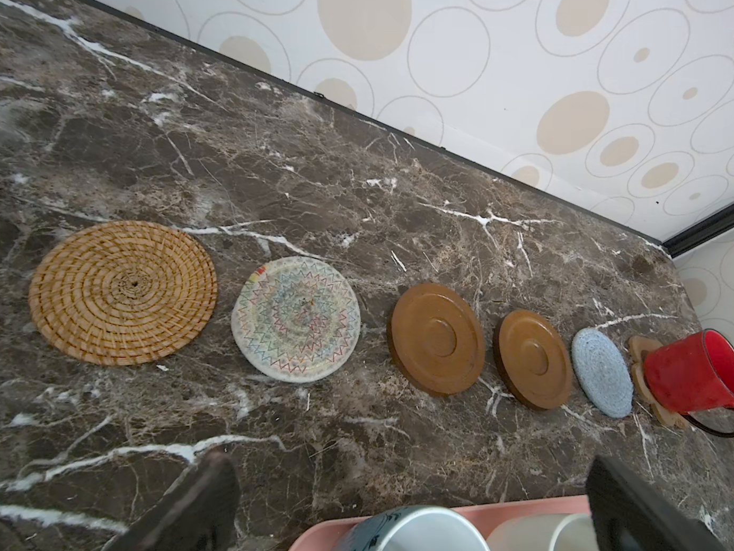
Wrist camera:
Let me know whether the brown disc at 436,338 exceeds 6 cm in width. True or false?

True

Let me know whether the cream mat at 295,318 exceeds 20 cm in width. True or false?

False

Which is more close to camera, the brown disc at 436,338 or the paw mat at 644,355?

brown disc

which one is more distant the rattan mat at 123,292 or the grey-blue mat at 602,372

grey-blue mat

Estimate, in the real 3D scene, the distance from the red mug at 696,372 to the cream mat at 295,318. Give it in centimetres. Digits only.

47.8

